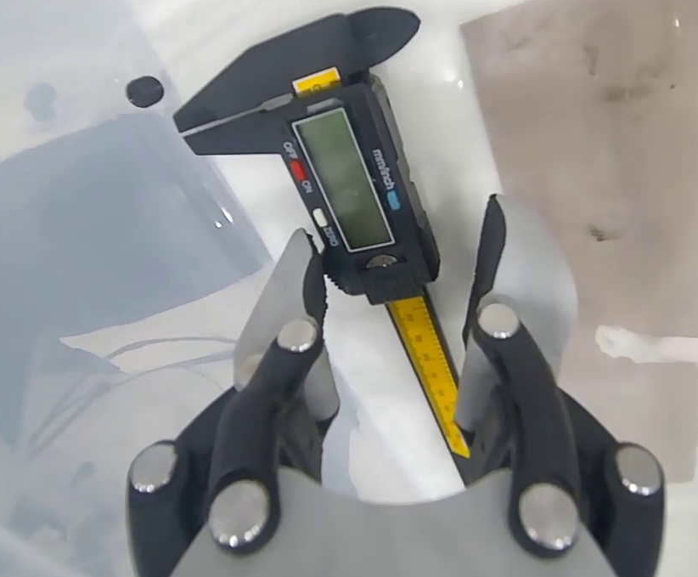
Which one is farther, camera-wise: the black digital caliper at column 350, row 172 or the point at column 642, row 430? Answer in a sentence.
Of the black digital caliper at column 350, row 172 and the point at column 642, row 430, the camera is farther from the point at column 642, row 430.

Which one is farther, camera-wise: the point at column 296, row 383 or the point at column 383, row 364? Answer in a sentence.
Of the point at column 296, row 383 and the point at column 383, row 364, the camera is farther from the point at column 383, row 364.

Which one is farther, camera-wise: the point at column 656, row 352 or the point at column 579, row 212? Answer in a sentence.
Of the point at column 656, row 352 and the point at column 579, row 212, the camera is farther from the point at column 656, row 352.

What's the distance from my viewpoint to the point at column 213, row 112, in cm? Answer in a sentence.
In this image, the depth of the point at column 213, row 112 is roughly 11.0 cm.

Tell me how far into the scene the point at column 107, row 124 sits, measured from the camera. Measure in cm. Answer in a sentence.
The point at column 107, row 124 is at a depth of 12.1 cm.

What's the as-the-crow-flies distance from the black digital caliper at column 350, row 172 to the point at column 107, row 124, in cm? Answer in a sentence.
The vector from the black digital caliper at column 350, row 172 to the point at column 107, row 124 has a length of 7.5 cm.

